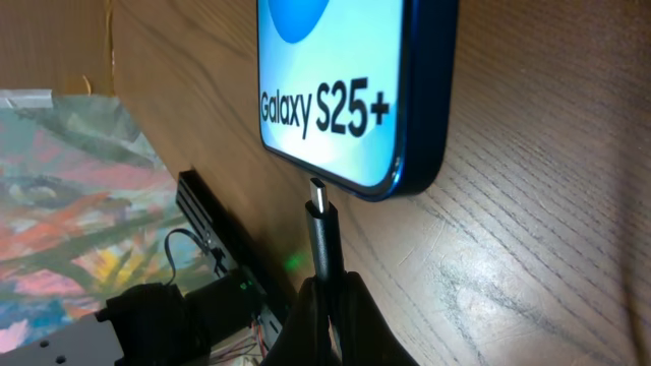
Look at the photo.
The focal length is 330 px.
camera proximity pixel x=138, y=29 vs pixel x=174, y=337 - pixel x=174, y=337
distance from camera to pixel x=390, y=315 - 27 centimeters
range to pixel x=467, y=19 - 18 centimeters
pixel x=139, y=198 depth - 92 centimeters
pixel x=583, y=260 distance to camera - 17 centimeters
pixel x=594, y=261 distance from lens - 17 centimeters
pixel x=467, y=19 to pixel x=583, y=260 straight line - 14 centimeters
